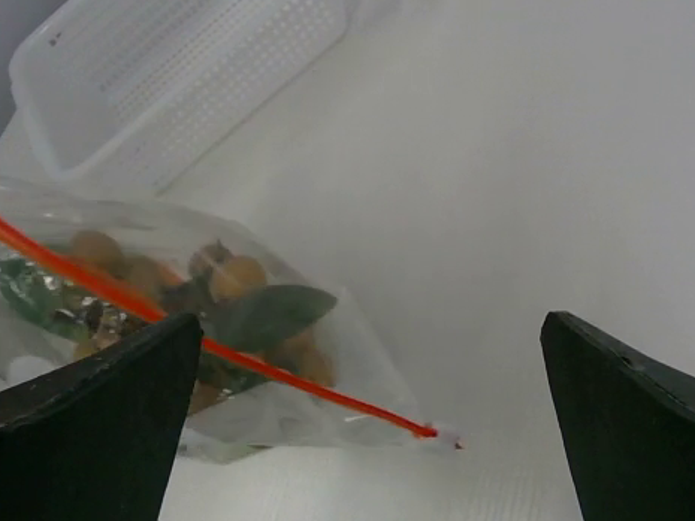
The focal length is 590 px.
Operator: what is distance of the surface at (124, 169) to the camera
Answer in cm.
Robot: 55.5 cm
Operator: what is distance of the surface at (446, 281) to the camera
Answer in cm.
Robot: 44.4 cm
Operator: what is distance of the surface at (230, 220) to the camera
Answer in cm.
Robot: 56.1 cm
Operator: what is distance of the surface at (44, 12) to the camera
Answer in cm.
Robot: 91.3 cm
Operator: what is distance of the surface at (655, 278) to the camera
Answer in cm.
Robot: 37.8 cm
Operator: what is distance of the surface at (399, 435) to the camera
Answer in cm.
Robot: 40.8 cm
